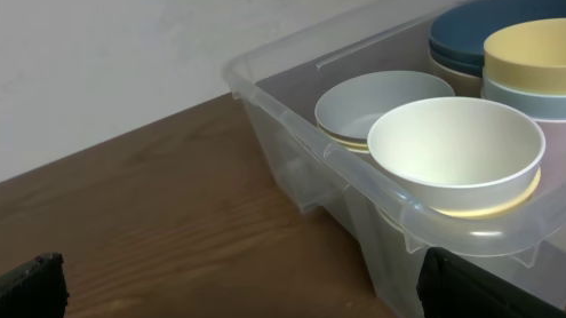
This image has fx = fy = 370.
Approach-axis distance from fingertips to the container at x=324, y=149, please.
(A) 103 millimetres
(B) 41 millimetres
(C) 26 millimetres
(D) 65 millimetres
A
Where does the container at x=324, y=149 sit laterally compared with the fingertips?
(A) left 48 millimetres
(B) right 48 millimetres
B
